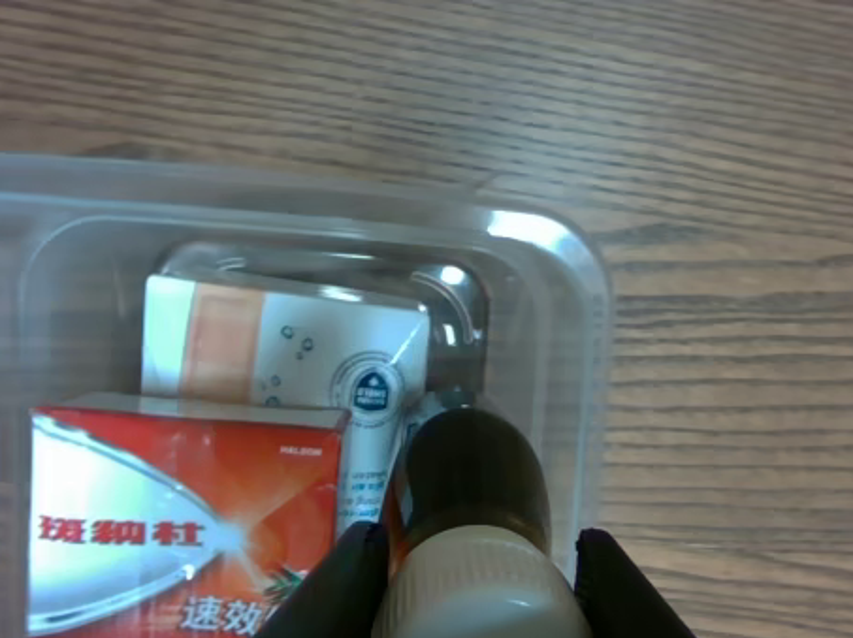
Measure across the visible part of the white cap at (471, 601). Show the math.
Physical size ~ 2.5 cm
Opposite edges: (383, 601), (575, 601)
Size in pixels = 575 - 383 = 192 px
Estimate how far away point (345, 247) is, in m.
0.206
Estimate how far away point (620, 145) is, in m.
0.212
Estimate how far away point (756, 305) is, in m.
0.225
